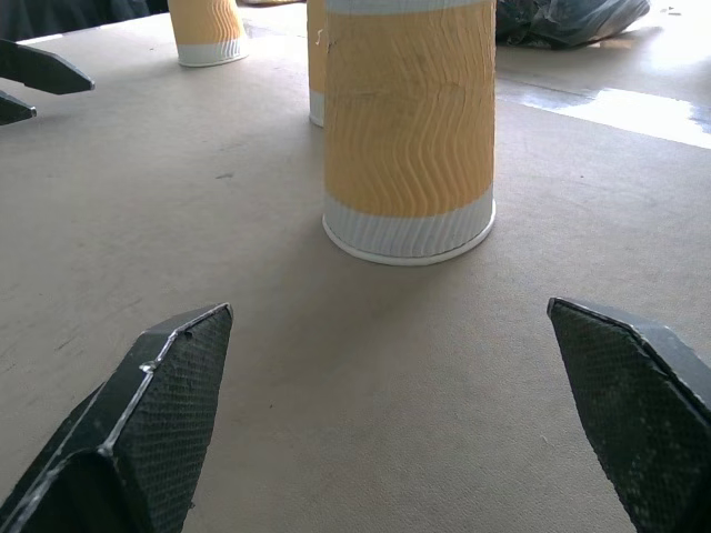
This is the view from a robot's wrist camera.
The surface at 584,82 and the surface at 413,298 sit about 24 centimetres from each other.
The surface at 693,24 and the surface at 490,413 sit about 45 centimetres from each other.
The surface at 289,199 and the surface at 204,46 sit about 26 centimetres from each other.
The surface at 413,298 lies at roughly 15 centimetres from the camera.
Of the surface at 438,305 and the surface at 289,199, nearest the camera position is the surface at 438,305.
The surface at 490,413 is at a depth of 12 centimetres.
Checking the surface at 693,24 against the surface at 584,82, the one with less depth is the surface at 584,82.
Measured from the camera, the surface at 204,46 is 39 centimetres away.
